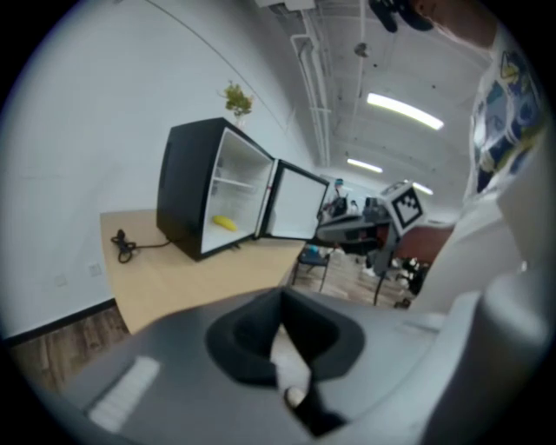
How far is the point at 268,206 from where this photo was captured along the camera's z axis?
71.4 centimetres

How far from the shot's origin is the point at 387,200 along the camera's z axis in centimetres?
16.2

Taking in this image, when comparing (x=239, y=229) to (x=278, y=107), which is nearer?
(x=239, y=229)

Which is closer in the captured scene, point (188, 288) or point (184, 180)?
point (188, 288)

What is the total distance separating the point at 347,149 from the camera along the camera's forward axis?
455.3cm

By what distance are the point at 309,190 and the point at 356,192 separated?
5.11m

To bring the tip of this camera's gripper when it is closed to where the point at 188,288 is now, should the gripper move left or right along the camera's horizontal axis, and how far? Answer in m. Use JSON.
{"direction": "left", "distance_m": 0.266}

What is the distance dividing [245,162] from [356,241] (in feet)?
2.35

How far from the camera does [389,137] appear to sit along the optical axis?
9.236 feet

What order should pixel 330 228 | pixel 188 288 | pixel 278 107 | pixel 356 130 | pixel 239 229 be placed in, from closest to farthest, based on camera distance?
pixel 330 228 < pixel 188 288 < pixel 239 229 < pixel 278 107 < pixel 356 130

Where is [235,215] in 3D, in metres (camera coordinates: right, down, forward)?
(-0.266, -0.045, 0.777)

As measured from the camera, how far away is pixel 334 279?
1.95 meters

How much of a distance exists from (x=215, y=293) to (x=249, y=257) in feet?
0.84

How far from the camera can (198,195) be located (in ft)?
1.16

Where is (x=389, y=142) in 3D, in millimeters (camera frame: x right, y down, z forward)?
(3522, -2570, 3047)

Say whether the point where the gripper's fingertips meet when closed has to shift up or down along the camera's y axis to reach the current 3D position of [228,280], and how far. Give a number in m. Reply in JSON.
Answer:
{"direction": "down", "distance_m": 0.138}

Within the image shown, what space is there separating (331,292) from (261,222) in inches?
59.52

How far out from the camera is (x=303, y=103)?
235.9cm

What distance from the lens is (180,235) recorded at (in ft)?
1.37

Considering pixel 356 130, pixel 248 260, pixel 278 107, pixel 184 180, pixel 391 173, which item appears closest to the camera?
pixel 184 180

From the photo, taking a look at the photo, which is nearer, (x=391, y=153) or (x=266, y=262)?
(x=266, y=262)

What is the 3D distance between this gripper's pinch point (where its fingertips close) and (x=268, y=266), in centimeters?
47.1

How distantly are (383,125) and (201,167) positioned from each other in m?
4.45

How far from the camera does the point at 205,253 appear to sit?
0.43 m

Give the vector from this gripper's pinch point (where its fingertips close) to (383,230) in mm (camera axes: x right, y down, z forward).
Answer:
(164, -41, 73)

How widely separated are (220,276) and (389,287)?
3.09 metres

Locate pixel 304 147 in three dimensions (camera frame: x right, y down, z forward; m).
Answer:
(0.734, -2.219, 3.471)
